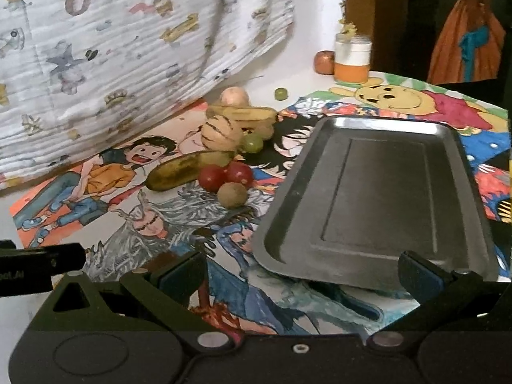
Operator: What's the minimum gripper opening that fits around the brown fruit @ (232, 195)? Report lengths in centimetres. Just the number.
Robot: 2.9
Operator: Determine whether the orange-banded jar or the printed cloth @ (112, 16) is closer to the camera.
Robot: printed cloth
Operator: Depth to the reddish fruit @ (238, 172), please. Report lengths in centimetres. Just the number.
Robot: 30.1
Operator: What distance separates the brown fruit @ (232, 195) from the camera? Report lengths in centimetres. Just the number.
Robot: 28.0
